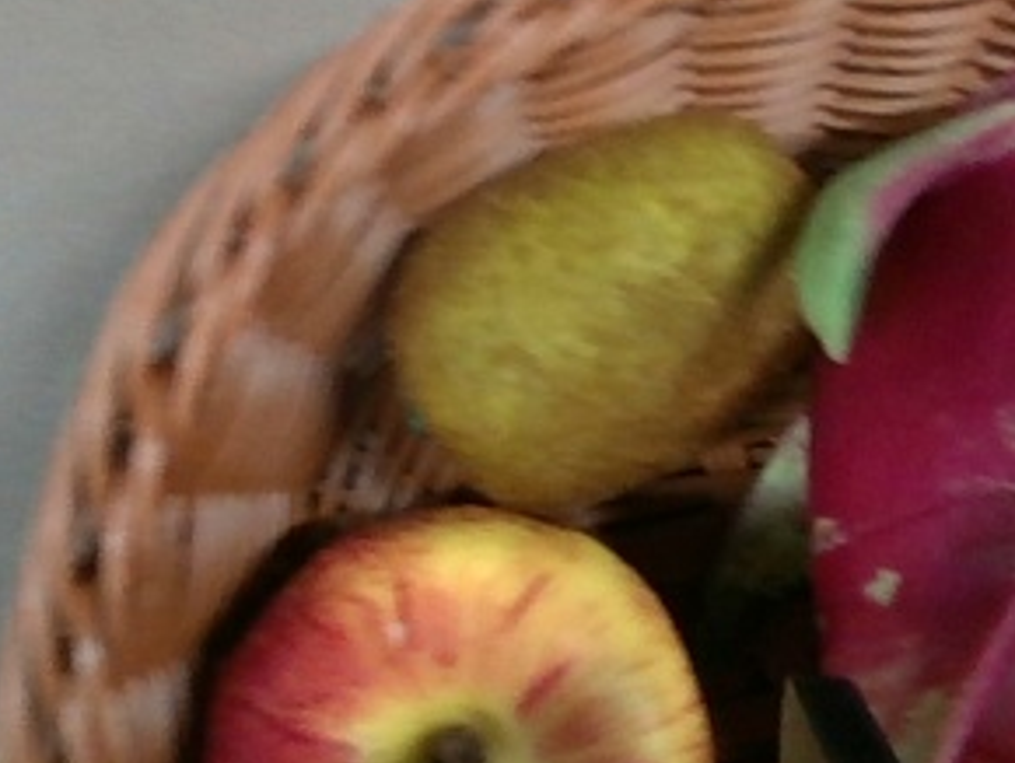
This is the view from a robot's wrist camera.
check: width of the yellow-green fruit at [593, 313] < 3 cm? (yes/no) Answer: no
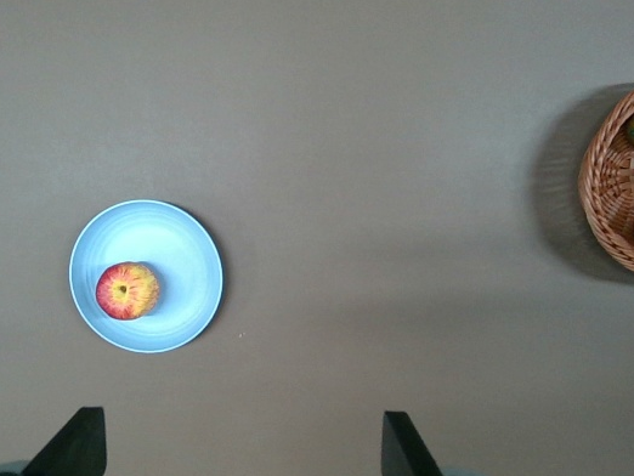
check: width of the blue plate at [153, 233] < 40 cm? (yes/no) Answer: yes
